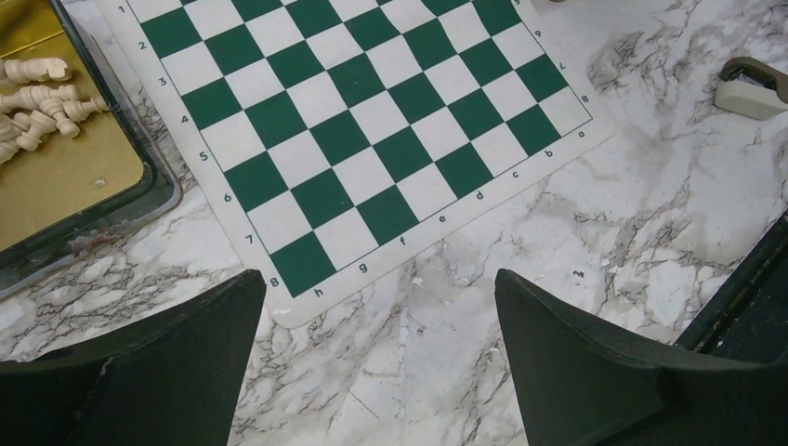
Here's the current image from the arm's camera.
In the left-right direction, the pawn at 50,106 is displaced from the claw by 242 millimeters left.
Measured from the fingertips, the gold tray at 59,178 is 285 millimeters away.
Along the camera's viewing axis, the board at 368,116 is 332 millimeters out.
